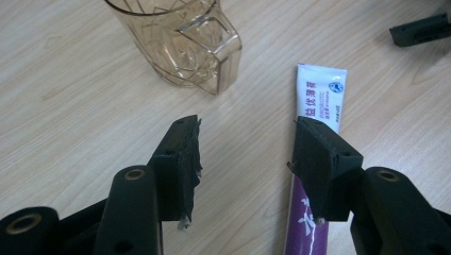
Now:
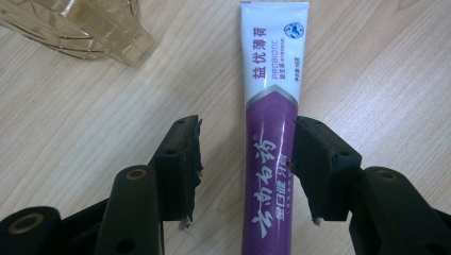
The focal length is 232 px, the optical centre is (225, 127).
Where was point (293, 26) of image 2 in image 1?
[335, 84]
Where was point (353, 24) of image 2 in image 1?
[378, 89]
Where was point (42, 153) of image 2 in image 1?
[128, 149]
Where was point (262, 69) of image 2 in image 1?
[312, 110]
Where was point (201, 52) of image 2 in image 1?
[264, 93]
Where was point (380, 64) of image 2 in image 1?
[398, 120]
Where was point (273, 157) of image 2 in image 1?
hidden
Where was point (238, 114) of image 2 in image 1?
[288, 141]
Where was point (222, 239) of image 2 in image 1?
[265, 242]
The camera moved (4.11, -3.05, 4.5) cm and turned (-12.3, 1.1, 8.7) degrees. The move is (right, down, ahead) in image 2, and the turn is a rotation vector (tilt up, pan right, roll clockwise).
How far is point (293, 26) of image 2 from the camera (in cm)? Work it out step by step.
Match in image 1: (335, 84)
Lens distortion: small
With the camera's turn undone = (335, 84) rotated by (12.3, -1.1, -8.7) degrees = (325, 13)
Shift in x = 325 - 293 = 32 px
Pixels from centre = 325 - 225 = 100 px
Depth = (focal length × move right - pixels from centre × move ahead) / shift = (232 × 4.11 - 100 × 4.5) / 32 = (953.52 - 450) / 32 = 503.52 / 32 = 15.7 cm
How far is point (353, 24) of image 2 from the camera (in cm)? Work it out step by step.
Match in image 1: (378, 89)
Lens distortion: small
With the camera's turn undone = (378, 89) rotated by (12.3, -1.1, -8.7) degrees = (371, 12)
Shift in x = 371 - 353 = 18 px
Pixels from centre = 371 - 225 = 146 px
Depth = (focal length × move right - pixels from centre × move ahead) / shift = (232 × 4.11 - 146 × 4.5) / 18 = (953.52 - 657) / 18 = 296.52 / 18 = 16.5 cm
